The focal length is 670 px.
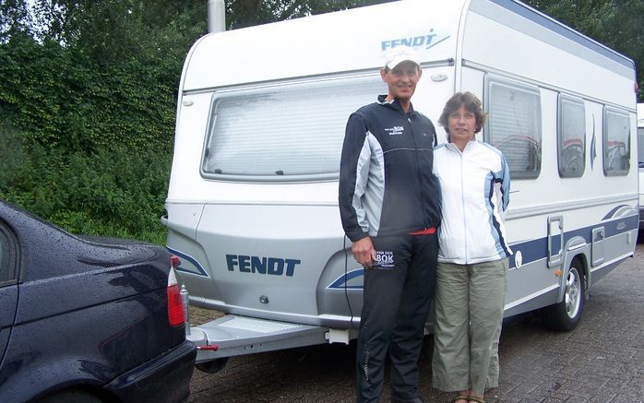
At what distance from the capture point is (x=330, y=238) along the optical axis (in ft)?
13.7

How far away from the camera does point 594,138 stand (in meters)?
6.40

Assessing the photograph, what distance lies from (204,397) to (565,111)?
3730 mm

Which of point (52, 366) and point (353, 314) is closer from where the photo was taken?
point (52, 366)

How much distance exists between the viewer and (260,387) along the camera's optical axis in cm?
476

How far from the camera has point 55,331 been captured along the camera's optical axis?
8.73 feet

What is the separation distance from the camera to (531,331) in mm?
6160

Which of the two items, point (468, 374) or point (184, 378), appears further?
point (468, 374)

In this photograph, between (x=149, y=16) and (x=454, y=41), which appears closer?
(x=454, y=41)

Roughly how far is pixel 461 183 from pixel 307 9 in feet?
53.4

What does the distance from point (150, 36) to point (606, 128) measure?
11.0 m

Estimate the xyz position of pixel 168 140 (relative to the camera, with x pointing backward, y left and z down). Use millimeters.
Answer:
(-13102, 3003, -1190)

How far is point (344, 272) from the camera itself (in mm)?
4160

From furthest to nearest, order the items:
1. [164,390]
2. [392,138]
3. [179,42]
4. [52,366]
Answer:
[179,42], [392,138], [164,390], [52,366]

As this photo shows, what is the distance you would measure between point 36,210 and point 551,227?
6.65 meters

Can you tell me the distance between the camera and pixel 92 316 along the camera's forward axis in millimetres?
2822

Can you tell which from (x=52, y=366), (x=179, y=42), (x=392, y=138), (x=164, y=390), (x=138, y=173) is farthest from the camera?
(x=179, y=42)

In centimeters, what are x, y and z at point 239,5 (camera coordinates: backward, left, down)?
(-1789, 220, -525)

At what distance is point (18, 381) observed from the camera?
8.22 feet

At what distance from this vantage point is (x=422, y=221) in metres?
3.80

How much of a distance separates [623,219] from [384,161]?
178 inches

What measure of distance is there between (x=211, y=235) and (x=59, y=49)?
8.32 metres

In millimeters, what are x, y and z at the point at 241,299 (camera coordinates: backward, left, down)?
(-4617, 556, 674)
